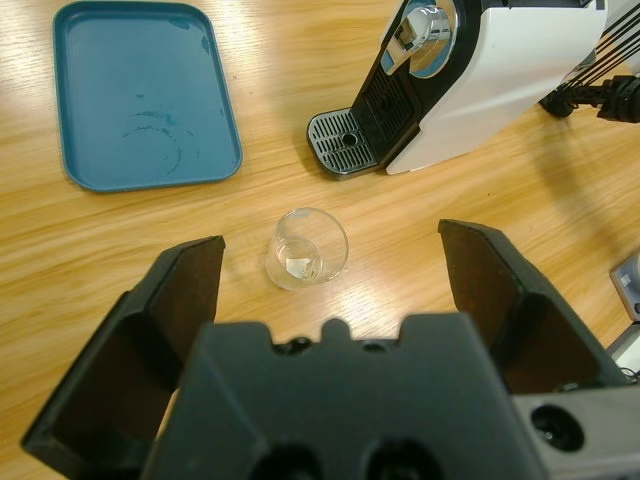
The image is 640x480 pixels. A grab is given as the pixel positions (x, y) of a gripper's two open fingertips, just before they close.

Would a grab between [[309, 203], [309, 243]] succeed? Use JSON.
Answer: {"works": true}

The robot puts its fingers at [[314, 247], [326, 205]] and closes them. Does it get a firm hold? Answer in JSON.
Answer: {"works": true}

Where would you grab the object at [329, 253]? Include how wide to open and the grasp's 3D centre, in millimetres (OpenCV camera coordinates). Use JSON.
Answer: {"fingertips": [[266, 217], [350, 237]], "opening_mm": 89, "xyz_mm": [-17, -32, 304]}

